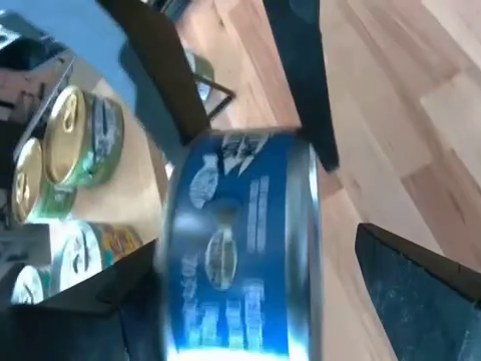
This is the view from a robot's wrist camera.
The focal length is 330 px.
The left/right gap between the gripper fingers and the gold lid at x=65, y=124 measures 16.4 centimeters left.
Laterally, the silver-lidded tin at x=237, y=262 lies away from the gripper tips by 1.2 centimeters left.
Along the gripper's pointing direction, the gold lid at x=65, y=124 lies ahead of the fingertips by 17.1 centimeters.
